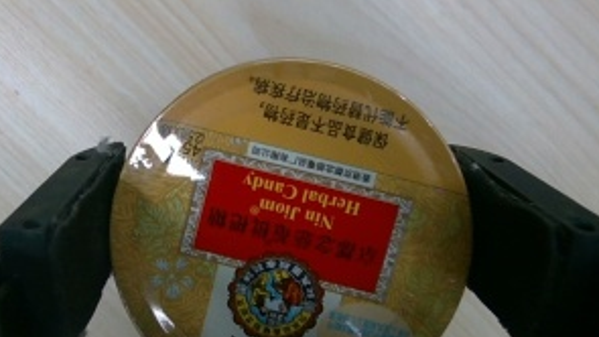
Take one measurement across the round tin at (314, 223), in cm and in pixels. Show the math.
Real span ≈ 6.1 cm
Edge pixels: (112, 223), (468, 223)
Span in the image = 468 − 112 = 356 px
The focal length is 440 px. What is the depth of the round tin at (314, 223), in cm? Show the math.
Depth = focal length × real span ÷ span in the image = 440 × 6.1 ÷ 356 = 7.5 cm
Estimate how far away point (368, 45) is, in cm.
16.1
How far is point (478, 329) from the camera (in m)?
0.171
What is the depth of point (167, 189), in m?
0.074
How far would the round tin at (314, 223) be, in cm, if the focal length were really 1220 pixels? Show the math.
Depth = focal length × real span ÷ span in the image = 1220 × 6.1 ÷ 356 = 20.9 cm
